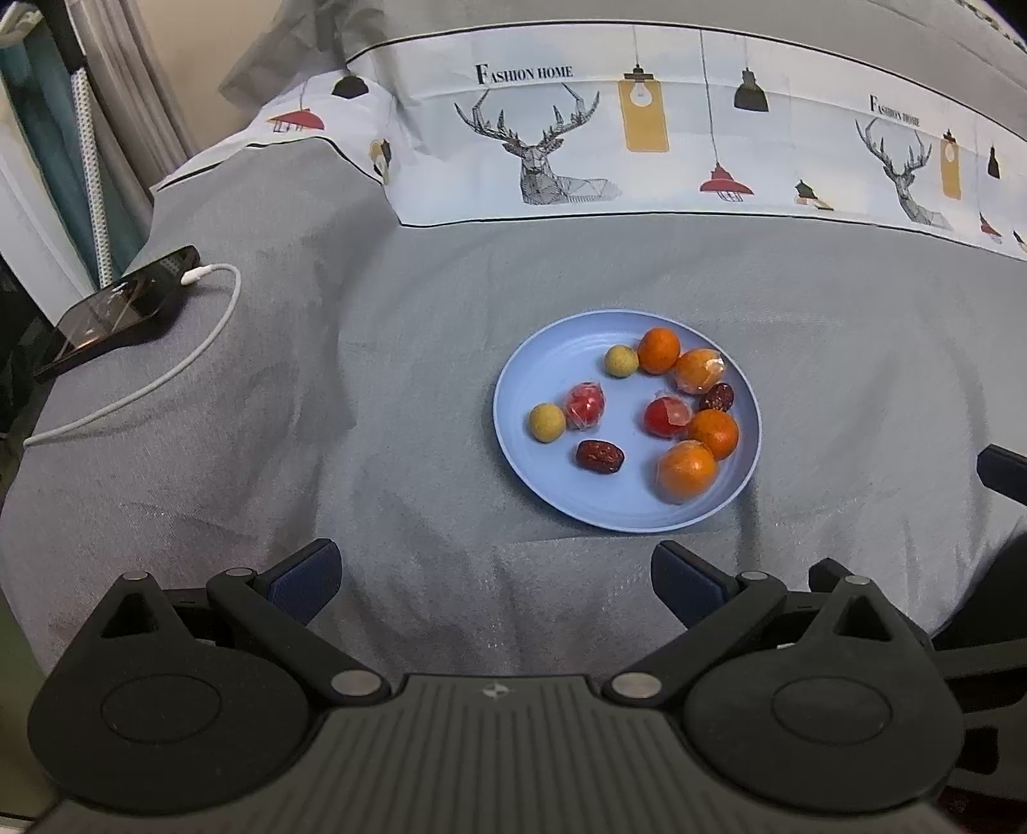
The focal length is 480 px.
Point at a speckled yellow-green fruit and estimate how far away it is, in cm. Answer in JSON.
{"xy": [547, 421], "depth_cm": 33.0}
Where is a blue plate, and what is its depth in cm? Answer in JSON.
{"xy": [565, 354], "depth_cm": 37.8}
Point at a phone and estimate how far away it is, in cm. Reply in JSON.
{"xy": [133, 311], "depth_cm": 22.2}
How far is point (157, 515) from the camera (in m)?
0.186
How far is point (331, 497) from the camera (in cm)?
32.5
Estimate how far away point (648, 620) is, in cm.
26.3
